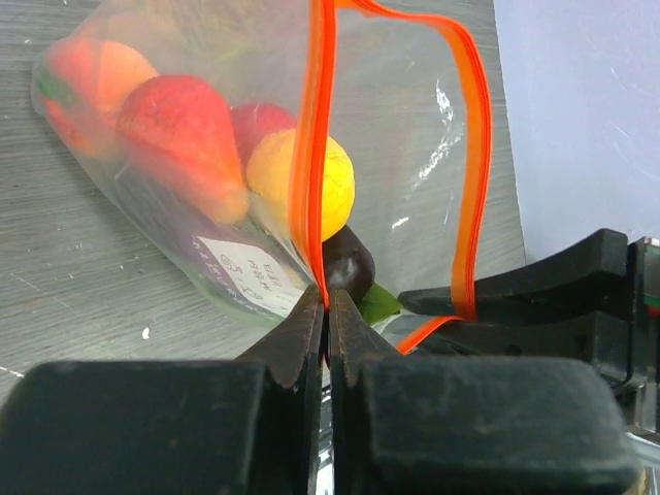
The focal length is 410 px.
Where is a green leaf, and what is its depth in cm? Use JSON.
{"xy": [378, 304], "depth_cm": 23.7}
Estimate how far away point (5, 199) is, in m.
0.28
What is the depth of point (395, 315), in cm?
24.0
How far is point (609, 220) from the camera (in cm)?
61.3
